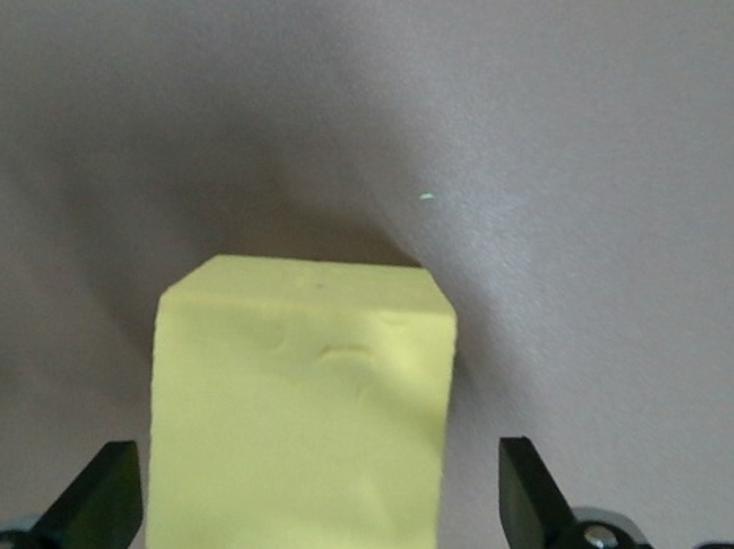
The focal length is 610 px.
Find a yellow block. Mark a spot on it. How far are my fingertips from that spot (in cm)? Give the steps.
Where the fingertips would meet: pixel (320, 447), depth ≈ 16.4 cm
Yellow block: pixel (300, 389), depth ≈ 12.0 cm
Forward = object depth - fingertip depth = 12.0 - 16.4 = -4.4 cm
Right of the fingertips ≈ -0.1 cm
Down from the fingertips ≈ -2.7 cm
Distance = √(forward² + right² + down²) = √((-4.4)² + (-0.1)² + (-2.7)²) = 5.2 cm
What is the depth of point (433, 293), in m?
0.144
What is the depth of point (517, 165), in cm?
17.5
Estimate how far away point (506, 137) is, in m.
0.174
